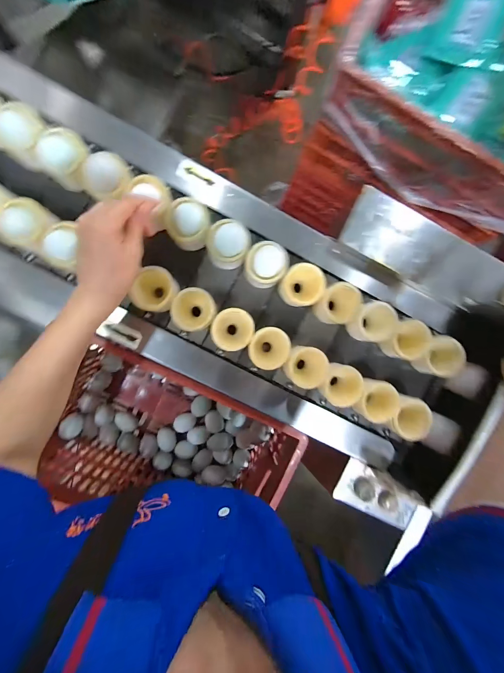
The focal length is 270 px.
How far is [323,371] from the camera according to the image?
405mm

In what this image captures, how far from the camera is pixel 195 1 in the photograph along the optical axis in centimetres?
117.3

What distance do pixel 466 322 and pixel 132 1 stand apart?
5.911ft

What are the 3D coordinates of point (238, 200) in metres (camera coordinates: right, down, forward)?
(-0.024, -0.230, 0.463)

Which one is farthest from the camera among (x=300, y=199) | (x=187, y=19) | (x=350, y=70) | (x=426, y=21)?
(x=187, y=19)

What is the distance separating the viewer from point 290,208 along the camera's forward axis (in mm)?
870

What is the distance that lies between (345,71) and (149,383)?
70.1 centimetres

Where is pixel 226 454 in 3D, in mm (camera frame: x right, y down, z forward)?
(-61, 287, 667)

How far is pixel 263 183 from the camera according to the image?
1.431 m

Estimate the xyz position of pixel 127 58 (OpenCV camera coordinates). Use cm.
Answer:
(-58.2, -129.2, 127.3)

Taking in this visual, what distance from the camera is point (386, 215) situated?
45.7cm

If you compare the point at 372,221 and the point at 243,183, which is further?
the point at 243,183

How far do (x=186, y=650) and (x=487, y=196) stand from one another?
2.454 ft

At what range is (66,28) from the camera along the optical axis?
3.811ft

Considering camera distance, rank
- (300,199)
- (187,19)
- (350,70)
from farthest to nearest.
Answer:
(187,19) > (300,199) > (350,70)

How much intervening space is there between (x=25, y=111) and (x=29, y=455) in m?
0.442

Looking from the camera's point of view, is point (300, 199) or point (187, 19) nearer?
point (300, 199)

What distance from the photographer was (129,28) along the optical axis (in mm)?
1219

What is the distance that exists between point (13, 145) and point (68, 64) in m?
1.341

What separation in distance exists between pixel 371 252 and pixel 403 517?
0.467 m

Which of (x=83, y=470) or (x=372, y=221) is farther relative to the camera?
(x=83, y=470)

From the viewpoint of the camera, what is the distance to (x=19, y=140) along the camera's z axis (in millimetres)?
375

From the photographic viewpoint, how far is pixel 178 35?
123.6 centimetres
